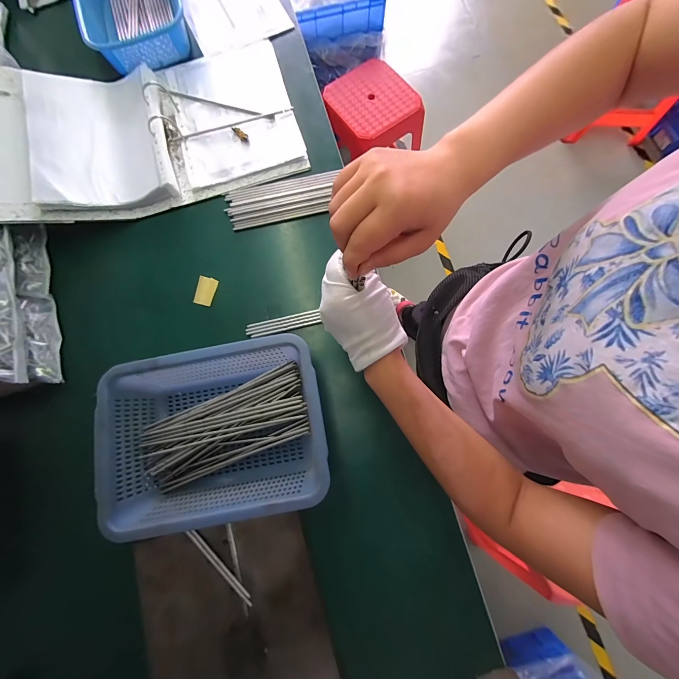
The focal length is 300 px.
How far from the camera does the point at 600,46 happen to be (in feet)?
0.73

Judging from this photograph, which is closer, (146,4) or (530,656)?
(146,4)

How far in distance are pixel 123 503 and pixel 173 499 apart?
2.42 inches

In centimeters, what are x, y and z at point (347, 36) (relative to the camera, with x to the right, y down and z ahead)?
(2.6, -100.7, 98.2)

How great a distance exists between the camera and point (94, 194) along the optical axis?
0.53m

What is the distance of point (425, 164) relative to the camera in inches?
8.45

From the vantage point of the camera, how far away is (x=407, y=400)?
280mm

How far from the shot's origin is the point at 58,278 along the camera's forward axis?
0.56m

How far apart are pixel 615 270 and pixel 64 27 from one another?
1.19m

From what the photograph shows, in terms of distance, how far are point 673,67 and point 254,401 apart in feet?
1.76

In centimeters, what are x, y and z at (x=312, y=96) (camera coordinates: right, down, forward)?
(-5.4, -49.0, 59.5)

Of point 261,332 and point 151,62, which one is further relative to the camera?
point 151,62

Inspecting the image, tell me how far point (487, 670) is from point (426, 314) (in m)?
0.49

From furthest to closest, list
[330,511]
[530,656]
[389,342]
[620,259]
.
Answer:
[530,656]
[330,511]
[389,342]
[620,259]

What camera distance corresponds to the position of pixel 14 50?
0.68 m

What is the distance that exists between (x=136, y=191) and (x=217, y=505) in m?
0.56

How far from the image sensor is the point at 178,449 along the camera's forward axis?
44.1 centimetres

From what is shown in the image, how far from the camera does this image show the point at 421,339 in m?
0.46

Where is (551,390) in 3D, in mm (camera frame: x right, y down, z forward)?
(147, 35, 205)

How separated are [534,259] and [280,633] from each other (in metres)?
0.57

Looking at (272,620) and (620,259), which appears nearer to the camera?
(620,259)

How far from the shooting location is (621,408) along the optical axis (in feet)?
0.53

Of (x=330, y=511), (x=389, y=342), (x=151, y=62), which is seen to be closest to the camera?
(x=389, y=342)
